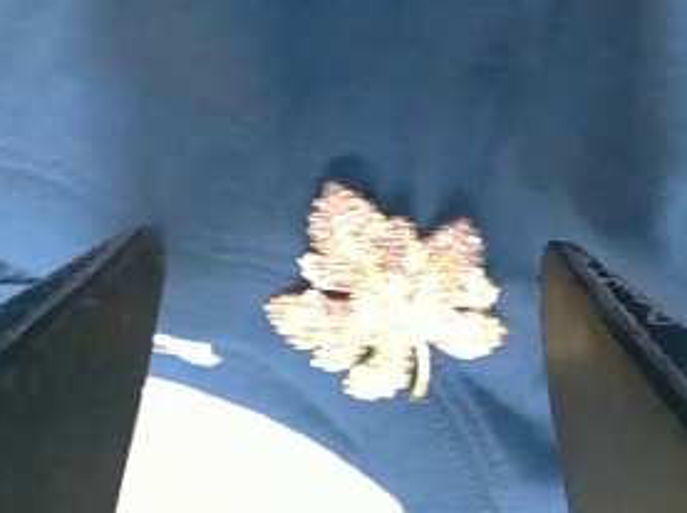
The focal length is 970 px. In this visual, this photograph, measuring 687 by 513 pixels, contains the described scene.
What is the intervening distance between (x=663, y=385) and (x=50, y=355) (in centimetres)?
6.2

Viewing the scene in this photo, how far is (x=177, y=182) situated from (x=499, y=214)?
0.178ft

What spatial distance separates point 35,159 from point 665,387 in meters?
0.11

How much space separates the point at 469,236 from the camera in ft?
0.55

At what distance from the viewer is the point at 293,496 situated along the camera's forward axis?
0.21 m

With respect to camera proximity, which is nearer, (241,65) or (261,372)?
(241,65)

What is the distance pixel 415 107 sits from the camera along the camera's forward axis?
0.518ft

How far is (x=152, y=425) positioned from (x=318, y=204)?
2.56 inches

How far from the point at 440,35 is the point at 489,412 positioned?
0.07 meters

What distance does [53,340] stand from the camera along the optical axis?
105mm

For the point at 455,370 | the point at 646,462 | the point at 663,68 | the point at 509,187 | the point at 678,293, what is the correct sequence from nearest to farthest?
the point at 646,462 < the point at 663,68 < the point at 678,293 < the point at 509,187 < the point at 455,370

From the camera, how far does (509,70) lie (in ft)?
0.50

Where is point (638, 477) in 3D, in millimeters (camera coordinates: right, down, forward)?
(27, 20, 92)

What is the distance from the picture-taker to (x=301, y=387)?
0.614 feet

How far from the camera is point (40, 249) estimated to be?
165mm

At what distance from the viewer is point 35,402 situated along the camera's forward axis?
101 millimetres

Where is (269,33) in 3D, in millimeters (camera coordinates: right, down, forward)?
(-11, -33, 142)

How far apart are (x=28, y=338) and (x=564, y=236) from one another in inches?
3.54

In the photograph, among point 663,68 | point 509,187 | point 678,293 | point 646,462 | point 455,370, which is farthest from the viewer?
point 455,370

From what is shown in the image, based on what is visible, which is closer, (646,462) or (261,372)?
(646,462)

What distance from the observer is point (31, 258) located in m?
0.17

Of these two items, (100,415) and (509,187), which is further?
(509,187)

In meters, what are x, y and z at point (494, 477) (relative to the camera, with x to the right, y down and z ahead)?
(0.028, 0.041, 0.186)
